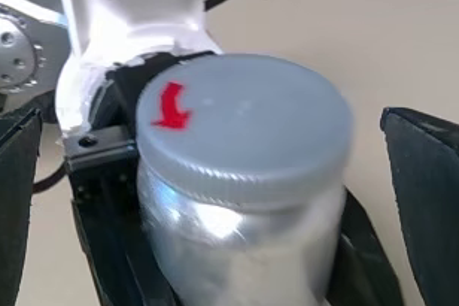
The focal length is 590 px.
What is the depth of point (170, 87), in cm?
14.5
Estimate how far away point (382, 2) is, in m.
0.528
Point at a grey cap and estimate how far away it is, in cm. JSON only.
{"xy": [245, 132], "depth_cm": 13.0}
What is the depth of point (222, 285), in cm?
13.9
